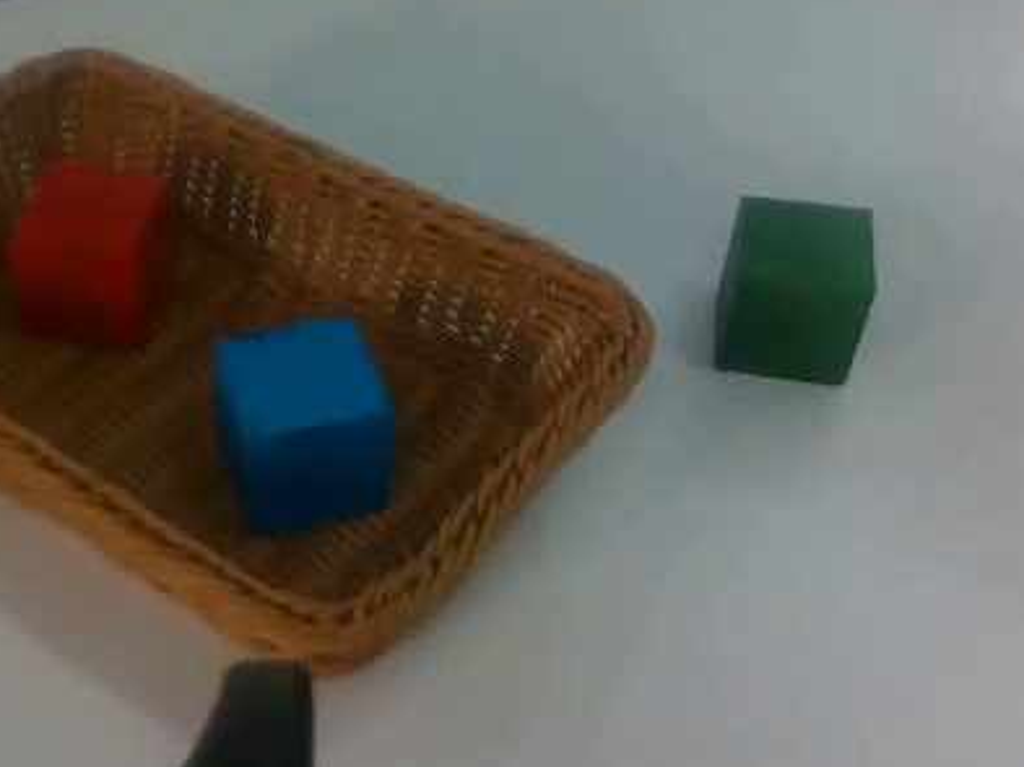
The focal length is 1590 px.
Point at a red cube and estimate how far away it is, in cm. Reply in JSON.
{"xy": [94, 237], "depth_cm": 58.5}
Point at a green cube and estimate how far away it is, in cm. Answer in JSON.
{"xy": [799, 276], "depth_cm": 58.6}
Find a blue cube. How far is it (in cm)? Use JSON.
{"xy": [307, 430], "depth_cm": 51.5}
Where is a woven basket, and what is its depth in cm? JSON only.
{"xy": [510, 341], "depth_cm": 58.5}
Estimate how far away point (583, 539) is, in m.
0.559
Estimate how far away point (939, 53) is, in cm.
78.8
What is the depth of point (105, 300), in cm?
59.6
